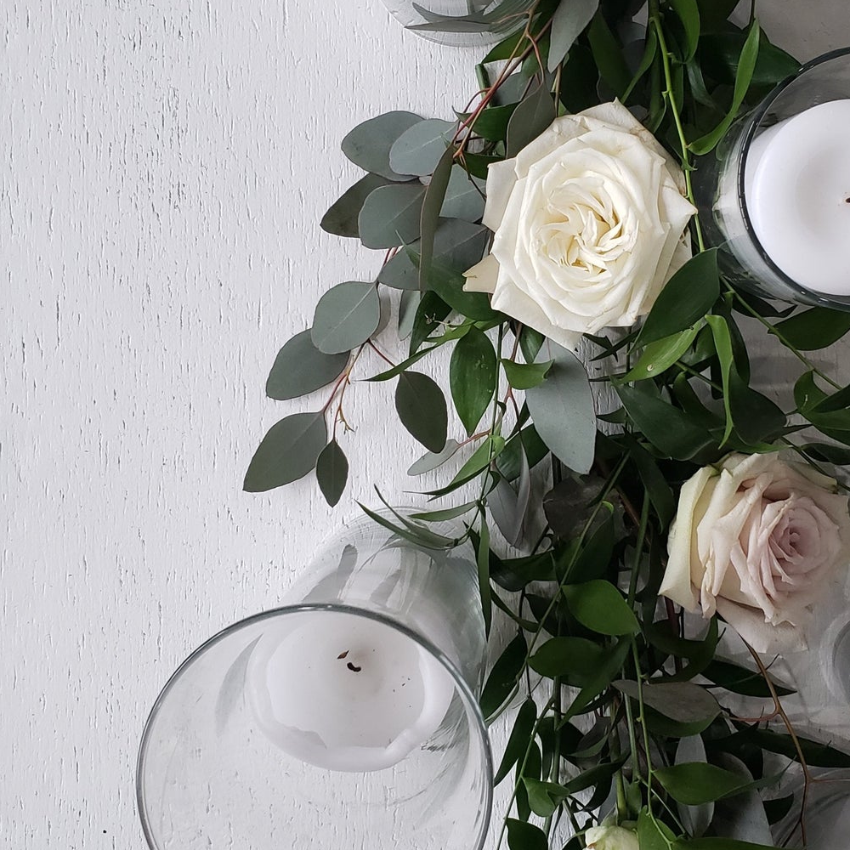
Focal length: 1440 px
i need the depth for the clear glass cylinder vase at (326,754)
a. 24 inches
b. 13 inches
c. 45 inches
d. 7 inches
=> a. 24 inches
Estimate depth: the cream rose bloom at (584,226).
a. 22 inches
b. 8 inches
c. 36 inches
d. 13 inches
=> a. 22 inches
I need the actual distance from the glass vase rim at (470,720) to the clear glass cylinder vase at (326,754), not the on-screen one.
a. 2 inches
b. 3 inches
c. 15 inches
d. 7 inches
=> b. 3 inches
